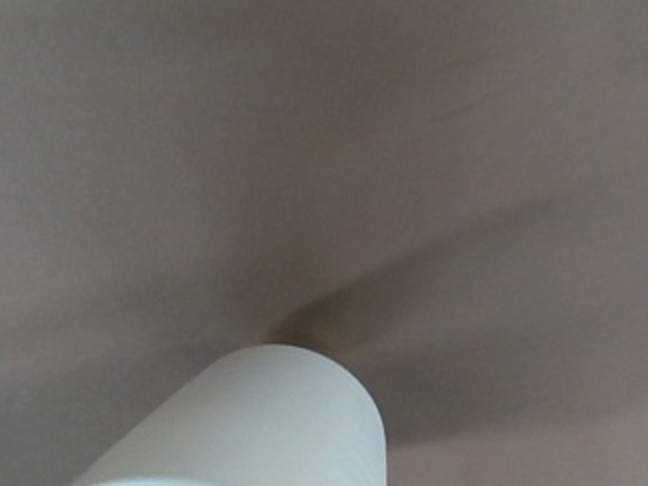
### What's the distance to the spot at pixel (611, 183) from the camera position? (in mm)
Somewhere near 191 mm.

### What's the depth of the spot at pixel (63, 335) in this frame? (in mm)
About 228 mm from the camera.

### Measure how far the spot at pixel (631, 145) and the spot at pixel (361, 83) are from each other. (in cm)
It's about 6.8 cm.

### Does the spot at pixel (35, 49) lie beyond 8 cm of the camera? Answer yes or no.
Yes

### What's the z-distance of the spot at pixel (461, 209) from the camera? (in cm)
Estimated at 19.8 cm.

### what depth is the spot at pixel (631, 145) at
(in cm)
I'd estimate 18.6 cm.

